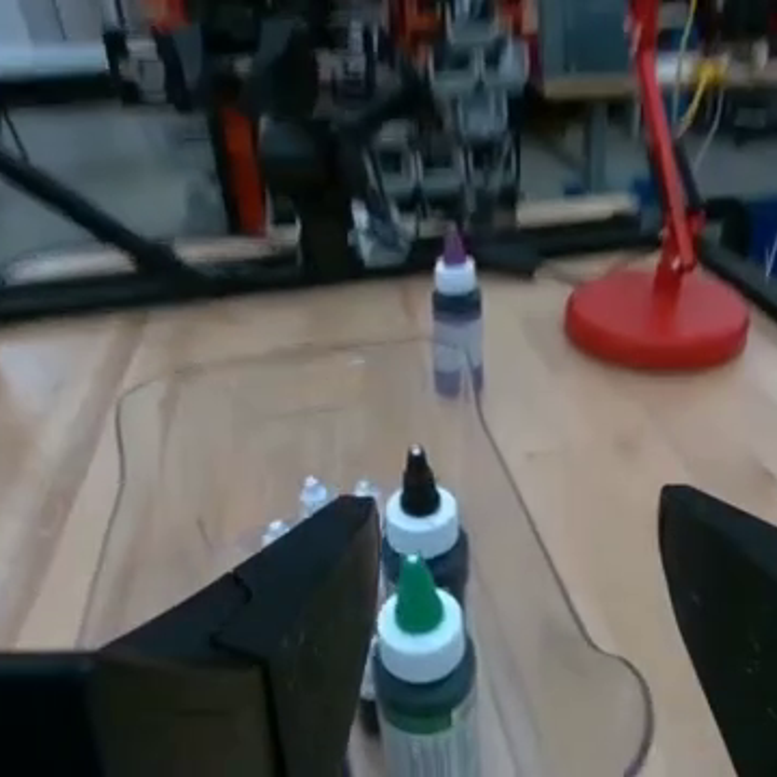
1. Where in the image can you see any bottles? Format: JSON
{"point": [417, 583]}
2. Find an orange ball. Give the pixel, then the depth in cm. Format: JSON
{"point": null, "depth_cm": null}
